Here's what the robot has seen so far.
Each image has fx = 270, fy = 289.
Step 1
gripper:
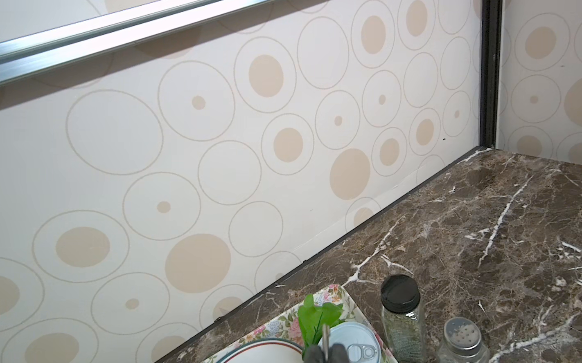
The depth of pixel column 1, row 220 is 38.0cm.
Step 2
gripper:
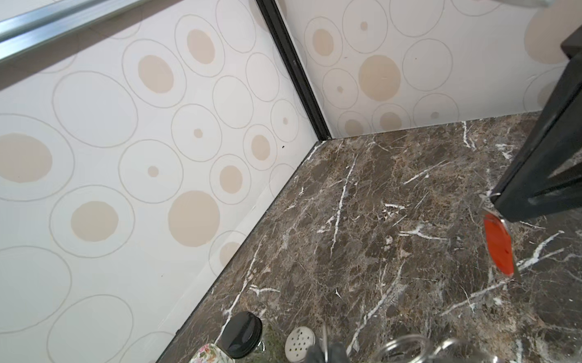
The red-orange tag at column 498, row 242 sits 15.3cm from the camera.
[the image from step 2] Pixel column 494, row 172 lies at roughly 39.3cm from the camera.
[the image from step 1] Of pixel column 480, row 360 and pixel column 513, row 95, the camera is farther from pixel column 513, row 95.
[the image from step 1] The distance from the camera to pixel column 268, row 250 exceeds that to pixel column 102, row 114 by 14.7cm.
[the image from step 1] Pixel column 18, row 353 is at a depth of 41.7cm.
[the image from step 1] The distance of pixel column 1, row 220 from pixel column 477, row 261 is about 65.1cm.
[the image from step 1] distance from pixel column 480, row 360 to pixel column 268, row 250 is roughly 38.5cm
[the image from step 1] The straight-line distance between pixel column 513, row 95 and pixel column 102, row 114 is 82.9cm.
